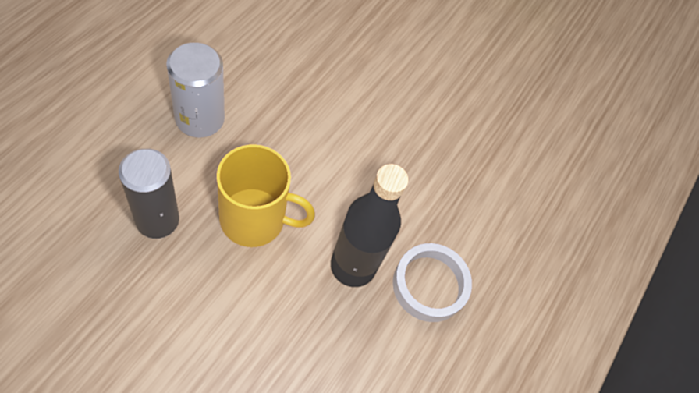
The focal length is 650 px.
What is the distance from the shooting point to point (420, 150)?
2.995 ft

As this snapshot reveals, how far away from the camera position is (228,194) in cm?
81.9

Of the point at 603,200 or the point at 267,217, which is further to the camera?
the point at 603,200

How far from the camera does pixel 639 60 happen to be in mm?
1058

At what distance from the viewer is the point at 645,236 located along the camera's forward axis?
90.5 centimetres

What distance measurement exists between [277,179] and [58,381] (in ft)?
1.081

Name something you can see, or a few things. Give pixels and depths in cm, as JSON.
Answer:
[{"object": "can", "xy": [150, 192], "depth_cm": 68.3}, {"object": "bottle", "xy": [369, 229], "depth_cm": 67.0}]

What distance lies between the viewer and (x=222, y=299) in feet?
2.537

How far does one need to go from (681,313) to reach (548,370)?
1237mm

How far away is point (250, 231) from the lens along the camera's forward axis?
0.764m

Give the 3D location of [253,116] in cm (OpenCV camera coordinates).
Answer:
(-13.3, -11.0, 89.5)

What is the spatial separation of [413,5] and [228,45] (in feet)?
1.004

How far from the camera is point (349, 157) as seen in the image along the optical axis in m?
0.890

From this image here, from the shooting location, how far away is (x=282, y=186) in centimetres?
78.7

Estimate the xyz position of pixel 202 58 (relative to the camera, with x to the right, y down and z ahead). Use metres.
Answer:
(-0.176, -0.166, 0.777)

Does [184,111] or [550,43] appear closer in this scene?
[184,111]

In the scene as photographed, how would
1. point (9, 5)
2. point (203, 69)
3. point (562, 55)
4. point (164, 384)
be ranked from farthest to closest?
point (562, 55), point (9, 5), point (203, 69), point (164, 384)

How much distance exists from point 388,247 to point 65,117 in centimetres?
46.6
